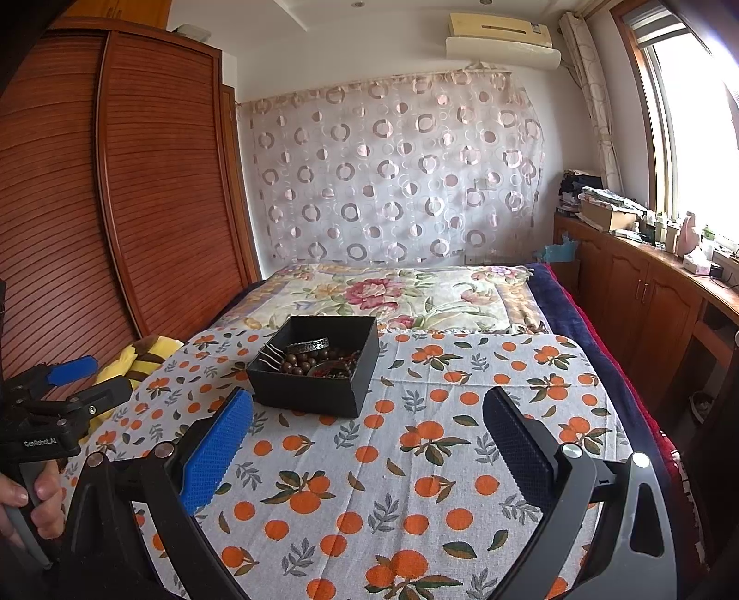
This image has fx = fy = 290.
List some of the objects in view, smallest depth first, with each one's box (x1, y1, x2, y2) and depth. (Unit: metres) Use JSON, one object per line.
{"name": "floral blanket", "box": [63, 326, 631, 600], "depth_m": 0.198}
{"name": "black box", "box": [247, 316, 379, 418], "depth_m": 0.275}
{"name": "silver bracelet", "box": [285, 338, 329, 354], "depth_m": 0.333}
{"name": "floral blanket", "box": [216, 264, 548, 333], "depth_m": 1.075}
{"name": "blue plastic bag", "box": [536, 232, 579, 263], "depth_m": 1.495}
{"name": "cardboard box", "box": [550, 259, 580, 297], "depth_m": 1.512}
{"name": "white patterned curtain", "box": [251, 69, 544, 264], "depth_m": 1.877}

